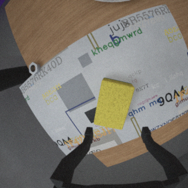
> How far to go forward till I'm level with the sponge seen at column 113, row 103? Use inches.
4.0 in
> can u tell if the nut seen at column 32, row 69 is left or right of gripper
left
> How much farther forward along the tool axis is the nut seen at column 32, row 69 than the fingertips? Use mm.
143 mm
